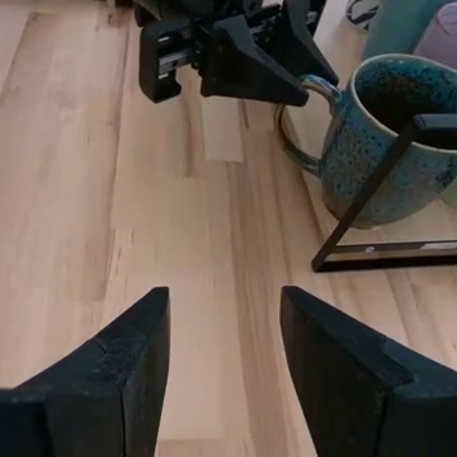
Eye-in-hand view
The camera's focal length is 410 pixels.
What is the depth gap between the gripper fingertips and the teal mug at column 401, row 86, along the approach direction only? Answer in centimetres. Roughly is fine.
24
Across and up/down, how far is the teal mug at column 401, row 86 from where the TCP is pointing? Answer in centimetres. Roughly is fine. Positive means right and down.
[+15, -5]
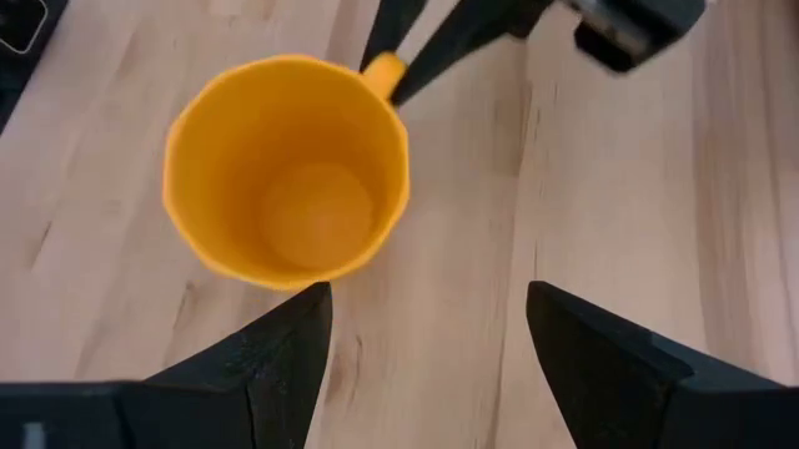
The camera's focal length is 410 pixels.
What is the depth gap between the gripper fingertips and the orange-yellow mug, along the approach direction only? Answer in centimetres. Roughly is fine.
13
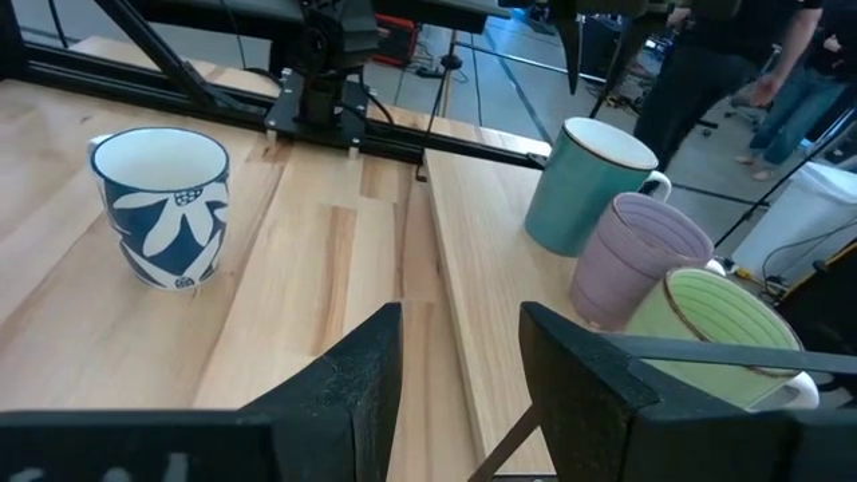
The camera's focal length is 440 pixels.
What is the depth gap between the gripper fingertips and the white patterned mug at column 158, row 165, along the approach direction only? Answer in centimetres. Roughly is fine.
24
